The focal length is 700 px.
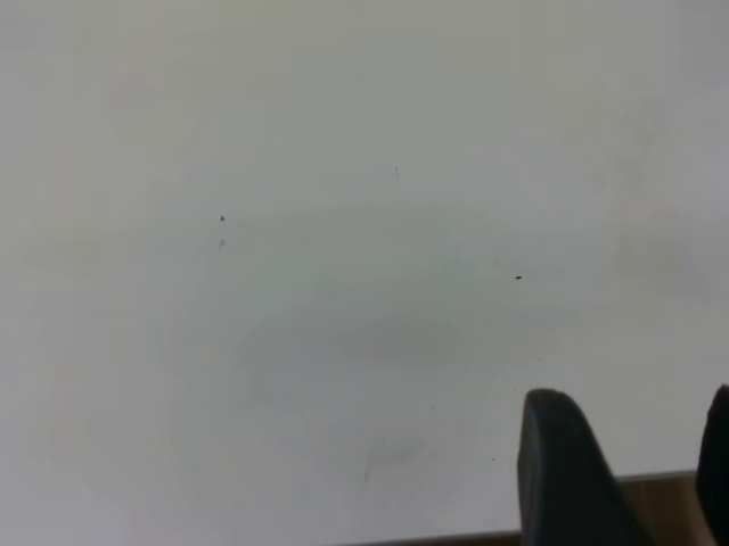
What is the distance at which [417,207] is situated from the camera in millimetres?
496

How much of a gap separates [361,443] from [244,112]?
273mm

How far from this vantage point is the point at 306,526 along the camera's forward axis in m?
0.406

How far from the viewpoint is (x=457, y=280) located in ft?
1.539

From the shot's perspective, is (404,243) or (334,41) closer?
(404,243)

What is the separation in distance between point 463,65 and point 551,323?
0.737 feet

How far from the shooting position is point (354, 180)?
50.8 cm

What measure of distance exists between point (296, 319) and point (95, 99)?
25.3 cm

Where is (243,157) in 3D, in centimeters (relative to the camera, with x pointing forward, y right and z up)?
(52.1, -9.6, 9.3)

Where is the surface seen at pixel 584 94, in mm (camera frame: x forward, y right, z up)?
(531, 161, 141)

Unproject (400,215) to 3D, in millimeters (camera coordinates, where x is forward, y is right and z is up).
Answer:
(493, 20, 47)

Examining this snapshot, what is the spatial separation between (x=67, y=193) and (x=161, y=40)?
15.5 cm

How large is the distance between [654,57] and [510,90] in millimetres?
115

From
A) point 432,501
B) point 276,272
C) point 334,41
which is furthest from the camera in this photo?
point 334,41

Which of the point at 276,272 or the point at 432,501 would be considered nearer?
the point at 432,501

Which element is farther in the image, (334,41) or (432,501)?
(334,41)

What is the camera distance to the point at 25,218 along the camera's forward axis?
19.94 inches

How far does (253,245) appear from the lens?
1.602 feet

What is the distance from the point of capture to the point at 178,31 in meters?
0.579

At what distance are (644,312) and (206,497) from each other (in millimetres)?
296

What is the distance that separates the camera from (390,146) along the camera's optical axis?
1.705 ft

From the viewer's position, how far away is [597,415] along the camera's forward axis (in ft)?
1.396

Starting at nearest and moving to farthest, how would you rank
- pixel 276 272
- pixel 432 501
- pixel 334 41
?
pixel 432 501
pixel 276 272
pixel 334 41
